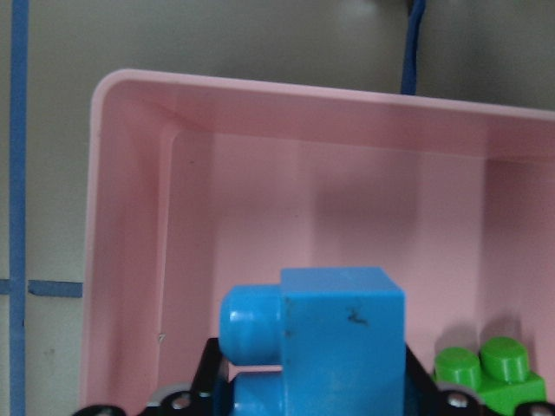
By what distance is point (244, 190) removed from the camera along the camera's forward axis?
0.26 m

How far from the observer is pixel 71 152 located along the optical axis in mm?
256

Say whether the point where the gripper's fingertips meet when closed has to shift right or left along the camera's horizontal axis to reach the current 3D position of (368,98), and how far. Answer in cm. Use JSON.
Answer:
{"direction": "right", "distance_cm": 2.2}

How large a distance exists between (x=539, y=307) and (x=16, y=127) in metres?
0.37

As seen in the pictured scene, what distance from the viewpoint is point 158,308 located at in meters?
0.26

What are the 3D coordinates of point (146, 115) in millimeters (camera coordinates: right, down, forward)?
(-66, -47, 199)

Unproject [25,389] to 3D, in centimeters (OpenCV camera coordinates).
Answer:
(-17.0, 12.0, 26.7)

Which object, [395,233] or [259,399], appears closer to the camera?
[259,399]

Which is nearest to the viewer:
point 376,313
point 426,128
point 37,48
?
point 376,313

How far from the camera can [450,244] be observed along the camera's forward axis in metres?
0.27

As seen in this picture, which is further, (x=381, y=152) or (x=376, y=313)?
(x=381, y=152)

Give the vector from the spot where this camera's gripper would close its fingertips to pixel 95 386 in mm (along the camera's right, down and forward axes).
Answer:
(-91, 18, 11)

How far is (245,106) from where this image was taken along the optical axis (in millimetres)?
181

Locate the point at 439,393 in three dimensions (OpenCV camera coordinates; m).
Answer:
(0.048, 0.055, 0.120)

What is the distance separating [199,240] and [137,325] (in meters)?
0.07

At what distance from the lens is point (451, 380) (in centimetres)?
12.0

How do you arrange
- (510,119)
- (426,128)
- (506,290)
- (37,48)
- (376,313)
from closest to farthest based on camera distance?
(376,313)
(510,119)
(426,128)
(37,48)
(506,290)

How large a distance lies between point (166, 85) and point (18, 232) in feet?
0.56

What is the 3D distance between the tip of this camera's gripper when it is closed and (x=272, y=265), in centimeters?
10.8

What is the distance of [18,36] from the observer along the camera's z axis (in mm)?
248

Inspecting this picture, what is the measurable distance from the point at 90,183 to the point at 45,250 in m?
0.13

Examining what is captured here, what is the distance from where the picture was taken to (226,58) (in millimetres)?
256

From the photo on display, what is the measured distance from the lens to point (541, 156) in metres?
0.25

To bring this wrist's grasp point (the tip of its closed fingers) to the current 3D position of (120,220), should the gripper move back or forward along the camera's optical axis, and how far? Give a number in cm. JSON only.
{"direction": "forward", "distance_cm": 2.3}

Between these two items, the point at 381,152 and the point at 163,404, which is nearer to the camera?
the point at 163,404

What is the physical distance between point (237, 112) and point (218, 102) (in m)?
0.02

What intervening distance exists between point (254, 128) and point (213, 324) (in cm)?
13.1
